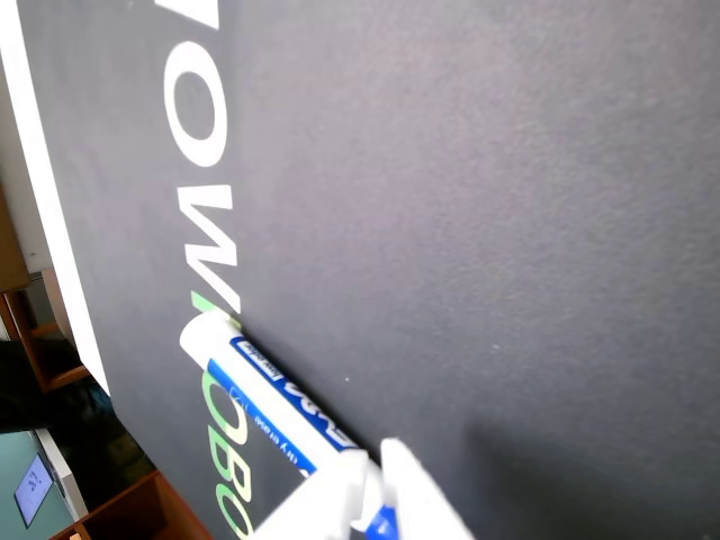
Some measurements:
For the marker at (271, 398) versus point (596, 221), the deeper object is the marker at (271, 398).
Between point (268, 257) and point (100, 353), the one that lies farther from the camera is point (100, 353).
Looking through the camera, point (640, 320) is about 2.5in away.
The distance from the camera to point (516, 125) is 2.7in.
A string stretched from the marker at (271, 398) to point (268, 257) would measure 1.8in.
The distance from the camera to point (538, 370) comes out to 3.1in.
Point (100, 353) and point (538, 370) are 13.7in apart.
